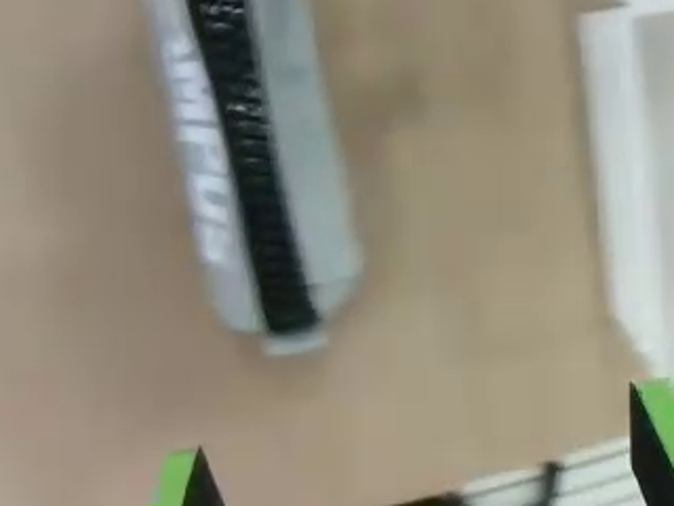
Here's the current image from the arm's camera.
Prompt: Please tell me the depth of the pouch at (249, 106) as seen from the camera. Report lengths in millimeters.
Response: Roughly 301 mm.

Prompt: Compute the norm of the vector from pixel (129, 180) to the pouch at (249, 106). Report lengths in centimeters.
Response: Roughly 12.5 cm.

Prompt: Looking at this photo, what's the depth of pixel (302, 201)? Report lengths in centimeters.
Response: Roughly 40.2 cm.

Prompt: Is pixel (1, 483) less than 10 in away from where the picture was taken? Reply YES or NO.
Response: NO.

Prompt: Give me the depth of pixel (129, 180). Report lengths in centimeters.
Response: Roughly 39.8 cm.

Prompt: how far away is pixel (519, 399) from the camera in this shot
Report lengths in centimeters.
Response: Roughly 47.5 cm.

